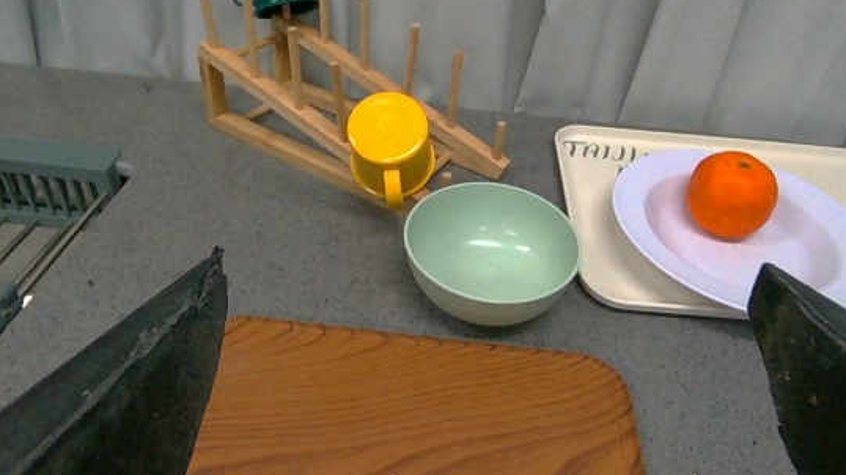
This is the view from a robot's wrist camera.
in the cam frame, jaws up or down toward the wooden board at (409, 433)
=> In image space, the end effector points at the wooden board at (409, 433) after moving down.
I'd like the distance from the camera to the pale green bowl at (489, 252).
=> Looking through the camera, the pale green bowl at (489, 252) is about 53.8 centimeters away.
What side-to-side motion aligns the claw with the wooden board at (409, 433)?
=> The arm's lateral step to align the jaws with the wooden board at (409, 433) is 2.0 centimeters left.
What is the depth gap between the gripper fingertips and the wooden board at (409, 433), along the approach direction only?
=> The approach depth from the fingertips to the wooden board at (409, 433) is about 17.9 centimeters.
Lateral offset, tool tip to the pale green bowl at (489, 252)?
=> The left/right gap between the gripper fingers and the pale green bowl at (489, 252) measures 4.5 centimeters right.
